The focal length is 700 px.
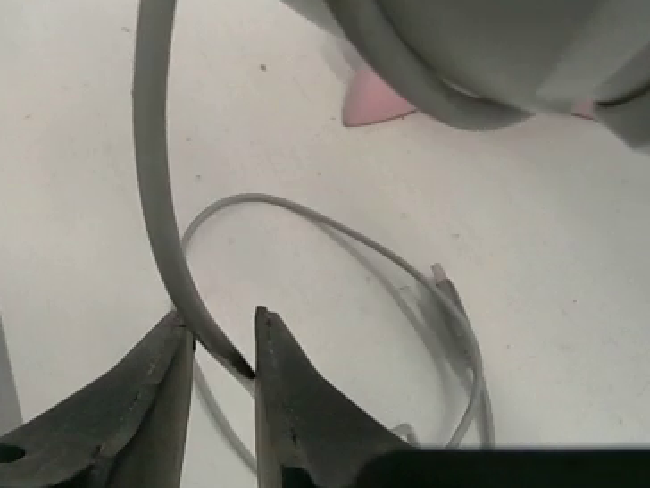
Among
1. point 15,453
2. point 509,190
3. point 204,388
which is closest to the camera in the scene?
point 15,453

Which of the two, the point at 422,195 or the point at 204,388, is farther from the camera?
the point at 422,195

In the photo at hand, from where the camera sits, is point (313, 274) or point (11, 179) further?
point (11, 179)

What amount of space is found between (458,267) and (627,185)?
11.1cm

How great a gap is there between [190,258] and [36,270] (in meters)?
0.090

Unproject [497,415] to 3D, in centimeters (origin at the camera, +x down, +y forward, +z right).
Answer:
(7.8, 32.7, 7.8)

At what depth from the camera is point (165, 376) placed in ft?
0.334

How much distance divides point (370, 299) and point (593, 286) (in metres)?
0.112

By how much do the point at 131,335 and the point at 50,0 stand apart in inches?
13.09

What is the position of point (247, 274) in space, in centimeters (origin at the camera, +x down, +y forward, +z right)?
(1.7, 37.9, -4.3)

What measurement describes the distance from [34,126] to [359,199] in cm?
23.0

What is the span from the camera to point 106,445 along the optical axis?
0.250 feet

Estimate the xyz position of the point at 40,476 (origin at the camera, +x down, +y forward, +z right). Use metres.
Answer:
(0.022, 0.062, -0.026)

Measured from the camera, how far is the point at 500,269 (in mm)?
375

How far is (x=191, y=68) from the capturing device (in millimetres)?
485

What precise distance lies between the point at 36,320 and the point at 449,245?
0.227 m

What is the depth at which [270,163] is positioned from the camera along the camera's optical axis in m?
0.427

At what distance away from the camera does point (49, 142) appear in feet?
1.474

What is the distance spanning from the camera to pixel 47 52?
0.506m

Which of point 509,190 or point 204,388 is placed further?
point 509,190

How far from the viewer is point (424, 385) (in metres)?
0.337

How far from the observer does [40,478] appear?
6.1 centimetres

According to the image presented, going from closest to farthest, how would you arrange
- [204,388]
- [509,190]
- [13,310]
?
[204,388], [13,310], [509,190]
